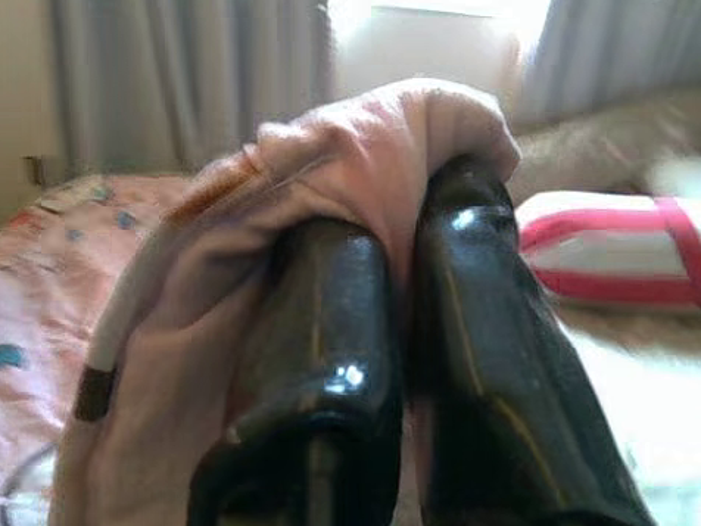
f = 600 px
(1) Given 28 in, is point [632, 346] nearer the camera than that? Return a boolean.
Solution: false
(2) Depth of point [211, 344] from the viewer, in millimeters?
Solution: 83 mm
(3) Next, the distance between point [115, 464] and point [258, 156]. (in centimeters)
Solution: 4.9 cm
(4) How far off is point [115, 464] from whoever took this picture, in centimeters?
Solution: 8.6 cm
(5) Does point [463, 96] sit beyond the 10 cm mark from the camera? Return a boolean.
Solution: false
